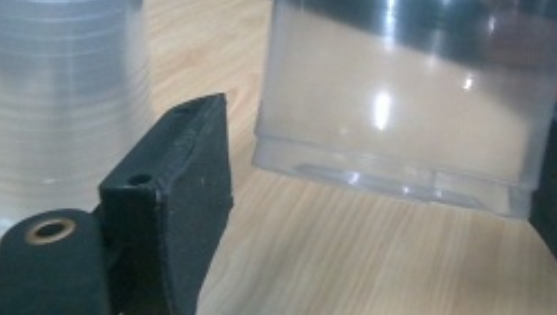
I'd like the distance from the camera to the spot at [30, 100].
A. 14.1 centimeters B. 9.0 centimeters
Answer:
A.
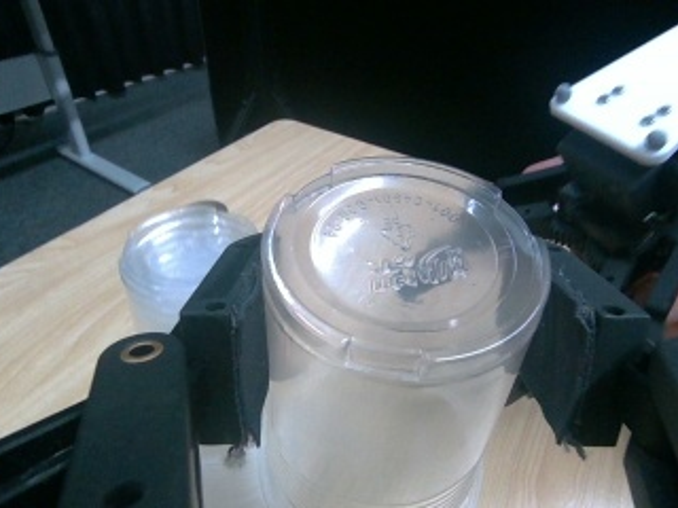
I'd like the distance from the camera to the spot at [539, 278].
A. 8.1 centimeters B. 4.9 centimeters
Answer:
A.
